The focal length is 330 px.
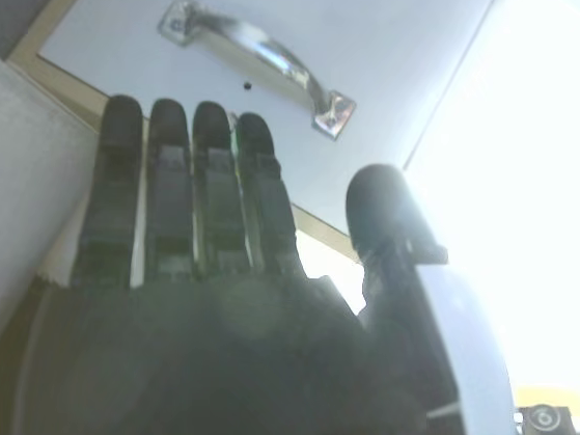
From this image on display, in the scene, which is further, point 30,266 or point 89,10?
point 30,266

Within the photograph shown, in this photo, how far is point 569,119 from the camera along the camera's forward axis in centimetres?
46.3

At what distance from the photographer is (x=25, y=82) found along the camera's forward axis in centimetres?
23.1

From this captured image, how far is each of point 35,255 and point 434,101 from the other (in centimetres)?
44.0

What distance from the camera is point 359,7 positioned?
24.4 cm

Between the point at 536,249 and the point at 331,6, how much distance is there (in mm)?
426

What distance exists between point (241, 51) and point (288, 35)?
0.119ft

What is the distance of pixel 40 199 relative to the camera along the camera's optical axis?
32.3cm

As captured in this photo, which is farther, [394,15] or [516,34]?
[516,34]

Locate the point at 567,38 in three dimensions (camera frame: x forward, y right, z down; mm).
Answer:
(473, 414, -268)

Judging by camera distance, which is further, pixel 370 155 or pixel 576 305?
pixel 576 305

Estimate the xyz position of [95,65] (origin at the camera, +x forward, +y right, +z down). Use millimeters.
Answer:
(217, -127, -99)

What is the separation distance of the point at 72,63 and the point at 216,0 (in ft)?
0.34

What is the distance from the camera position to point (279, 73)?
9.07 inches

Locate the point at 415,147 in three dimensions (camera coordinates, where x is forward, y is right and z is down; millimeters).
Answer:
(241, 91, -51)

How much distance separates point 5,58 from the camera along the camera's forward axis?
20.7cm

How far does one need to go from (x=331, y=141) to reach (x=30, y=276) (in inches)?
15.56

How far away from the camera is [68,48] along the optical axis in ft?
0.70

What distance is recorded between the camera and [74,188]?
37.1cm

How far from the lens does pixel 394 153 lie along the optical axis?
239mm

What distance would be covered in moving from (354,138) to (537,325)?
42.9cm
